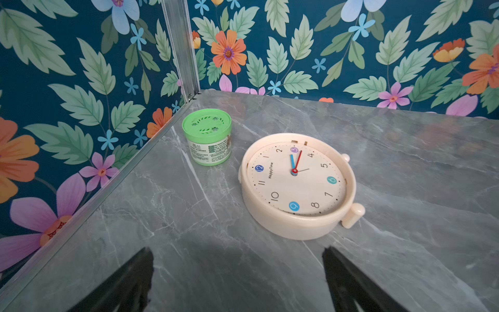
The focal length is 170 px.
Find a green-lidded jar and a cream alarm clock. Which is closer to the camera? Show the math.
Green-lidded jar: pixel (207, 125), depth ≈ 24.5 cm
Cream alarm clock: pixel (297, 178), depth ≈ 20.3 cm
Comparison: 20.3 < 24.5
Answer: cream alarm clock
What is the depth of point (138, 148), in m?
0.345
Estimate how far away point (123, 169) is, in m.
0.286
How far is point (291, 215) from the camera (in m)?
0.168
